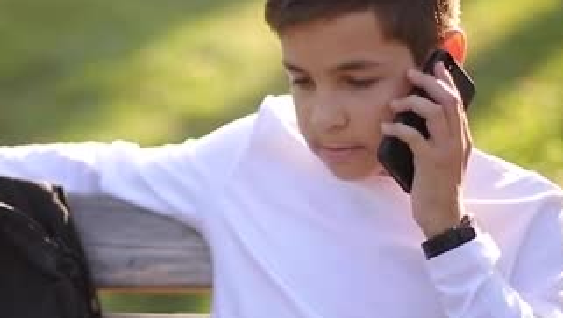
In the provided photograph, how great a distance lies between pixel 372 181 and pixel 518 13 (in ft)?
17.7

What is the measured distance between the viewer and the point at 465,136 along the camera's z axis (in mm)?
2298

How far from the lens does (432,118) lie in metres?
2.26

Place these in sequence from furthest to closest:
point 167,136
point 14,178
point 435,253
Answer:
1. point 167,136
2. point 14,178
3. point 435,253

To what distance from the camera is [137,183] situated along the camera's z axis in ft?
9.29

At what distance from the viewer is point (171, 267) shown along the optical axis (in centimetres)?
282

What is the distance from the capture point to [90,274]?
277 cm

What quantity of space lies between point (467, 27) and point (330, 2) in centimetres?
533

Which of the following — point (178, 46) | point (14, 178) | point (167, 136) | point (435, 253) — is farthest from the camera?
point (178, 46)

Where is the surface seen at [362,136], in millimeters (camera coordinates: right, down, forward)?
(161, -45, 2376)

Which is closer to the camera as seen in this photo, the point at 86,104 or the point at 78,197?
the point at 78,197

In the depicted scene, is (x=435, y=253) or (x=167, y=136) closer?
(x=435, y=253)

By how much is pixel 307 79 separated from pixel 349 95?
93 mm

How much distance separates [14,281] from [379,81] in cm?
94

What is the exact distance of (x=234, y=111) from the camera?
6230 mm

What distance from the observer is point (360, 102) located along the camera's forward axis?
235 centimetres

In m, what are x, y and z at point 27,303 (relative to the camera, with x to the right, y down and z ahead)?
(-0.57, 0.32, 2.62)

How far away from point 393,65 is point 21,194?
35.6 inches

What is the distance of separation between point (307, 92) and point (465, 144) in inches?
13.1

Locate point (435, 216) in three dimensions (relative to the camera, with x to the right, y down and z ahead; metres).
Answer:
(0.29, 0.11, 2.25)

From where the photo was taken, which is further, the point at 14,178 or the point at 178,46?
the point at 178,46

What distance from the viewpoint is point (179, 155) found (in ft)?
9.06

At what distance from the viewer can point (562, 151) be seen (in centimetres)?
575
